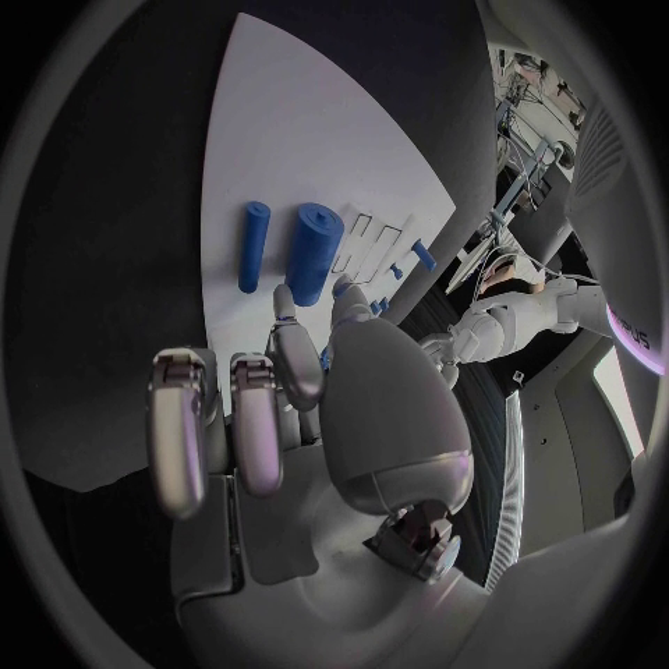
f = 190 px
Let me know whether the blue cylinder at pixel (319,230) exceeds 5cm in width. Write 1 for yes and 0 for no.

0

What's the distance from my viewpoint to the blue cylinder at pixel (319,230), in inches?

4.3in

